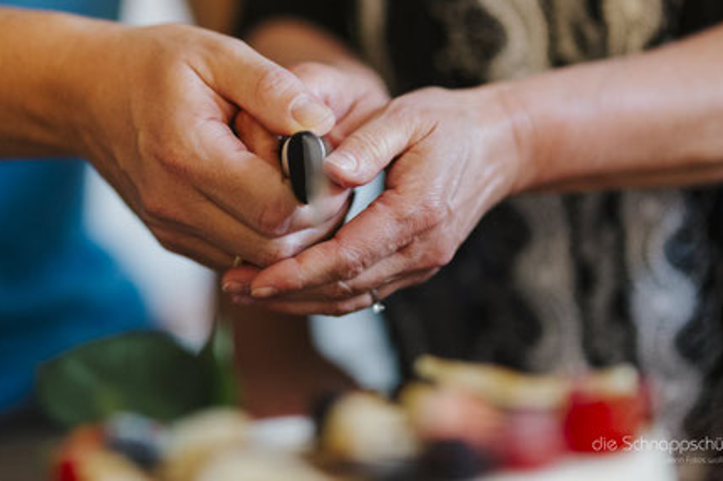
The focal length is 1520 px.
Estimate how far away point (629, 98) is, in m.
0.748
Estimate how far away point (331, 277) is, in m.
0.667
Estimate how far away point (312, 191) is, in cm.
64.3
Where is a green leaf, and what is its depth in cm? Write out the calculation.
Position in the image: (124, 381)
Endpoints: (36, 387), (213, 374)
Size in the image = √((213 - 36)² + (387 - 374)²) = 177 px
Physical size ≈ 8.0 cm
Depth = focal length · physical size / size in the image = 1520 · 8.0 / 177 = 68.7 cm
